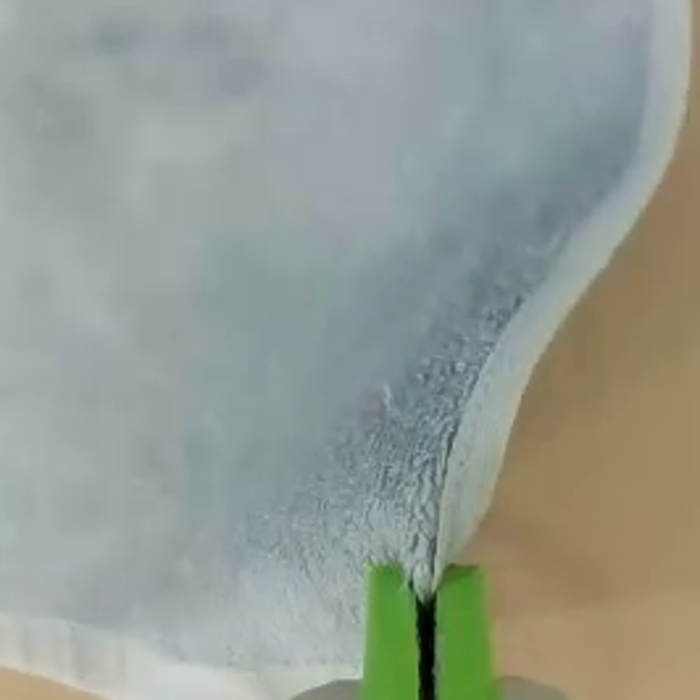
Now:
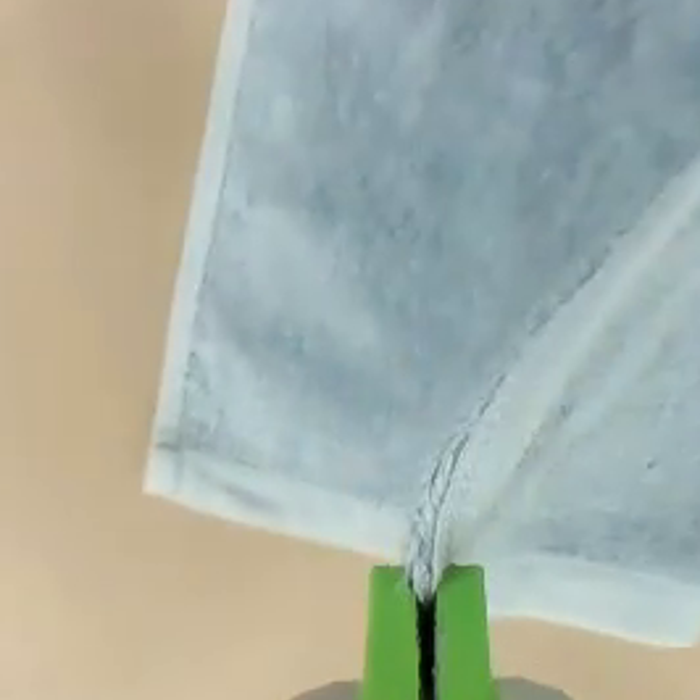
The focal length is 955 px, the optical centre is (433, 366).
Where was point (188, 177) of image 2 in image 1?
out of view
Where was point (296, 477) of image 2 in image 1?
out of view
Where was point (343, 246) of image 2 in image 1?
out of view
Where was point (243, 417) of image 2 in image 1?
out of view
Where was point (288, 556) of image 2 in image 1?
out of view
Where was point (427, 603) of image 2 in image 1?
on the gripper
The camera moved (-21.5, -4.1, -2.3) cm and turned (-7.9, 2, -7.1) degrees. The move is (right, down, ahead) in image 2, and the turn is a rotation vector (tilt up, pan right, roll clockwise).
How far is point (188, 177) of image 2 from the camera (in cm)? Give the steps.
In image 1: out of view, so can't triangulate
Estimated depth ~ 24.5 cm
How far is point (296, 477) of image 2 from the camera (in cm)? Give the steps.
In image 1: out of view, so can't triangulate
Estimated depth ~ 26.8 cm
